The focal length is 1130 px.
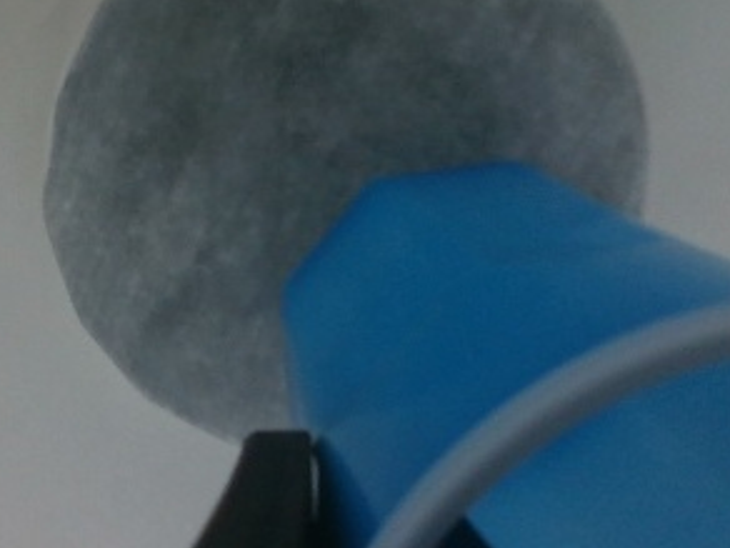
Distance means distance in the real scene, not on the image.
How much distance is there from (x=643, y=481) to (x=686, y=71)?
2.55 inches

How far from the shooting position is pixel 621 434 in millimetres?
183

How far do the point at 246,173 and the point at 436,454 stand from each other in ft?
0.162

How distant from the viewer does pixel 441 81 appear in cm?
16.5

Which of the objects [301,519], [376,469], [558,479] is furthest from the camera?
[558,479]

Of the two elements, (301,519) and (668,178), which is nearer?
(301,519)

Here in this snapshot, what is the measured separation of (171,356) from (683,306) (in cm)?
8.0

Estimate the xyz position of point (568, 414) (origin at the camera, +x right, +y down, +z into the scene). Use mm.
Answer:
(30, 21, 172)

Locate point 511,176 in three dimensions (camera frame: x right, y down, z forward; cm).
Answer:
(2.3, -1.5, 17.7)

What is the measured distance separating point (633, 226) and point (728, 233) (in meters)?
0.014

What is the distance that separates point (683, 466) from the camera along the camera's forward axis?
7.34 inches

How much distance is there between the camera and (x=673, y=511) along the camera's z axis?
185 mm

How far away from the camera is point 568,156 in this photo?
0.172 m

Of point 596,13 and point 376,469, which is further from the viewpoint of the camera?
point 596,13

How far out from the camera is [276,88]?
163 mm

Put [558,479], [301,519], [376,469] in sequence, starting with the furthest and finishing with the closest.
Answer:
[558,479]
[376,469]
[301,519]

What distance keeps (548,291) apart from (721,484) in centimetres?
4.5

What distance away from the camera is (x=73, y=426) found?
0.176 m

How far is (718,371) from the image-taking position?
0.191 m

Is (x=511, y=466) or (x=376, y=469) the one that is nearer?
(x=376, y=469)

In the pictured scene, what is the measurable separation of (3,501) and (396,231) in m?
0.076

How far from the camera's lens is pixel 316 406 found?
171 mm

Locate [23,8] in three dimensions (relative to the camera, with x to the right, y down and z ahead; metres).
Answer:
(-0.048, -0.037, 0.155)
